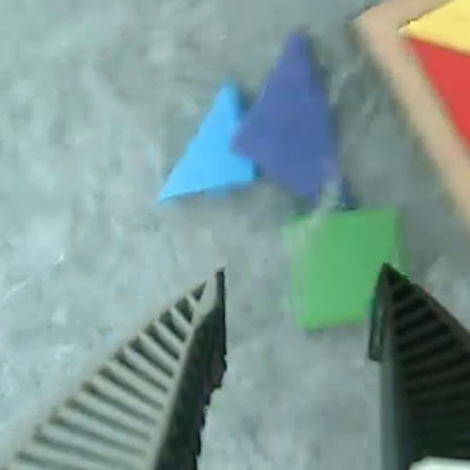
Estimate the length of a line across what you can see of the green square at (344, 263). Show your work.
Actual span ~ 3.4 cm
Edges: (341, 210), (348, 322)
Apparent span = sqrt((348 - 341)**2 + (322 - 210)**2) = 112 px
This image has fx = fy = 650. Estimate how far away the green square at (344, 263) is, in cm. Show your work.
Depth = focal length * actual span / apparent span = 650 * 3.4 / 112 = 19.7 cm
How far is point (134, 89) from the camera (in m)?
0.204
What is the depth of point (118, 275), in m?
0.206
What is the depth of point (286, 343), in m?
0.208
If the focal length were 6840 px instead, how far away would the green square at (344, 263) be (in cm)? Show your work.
Depth = focal length * actual span / apparent span = 6840 * 3.4 / 112 = 207.6 cm
